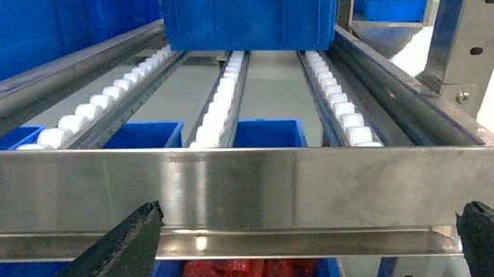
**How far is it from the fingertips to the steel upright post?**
About 314 mm

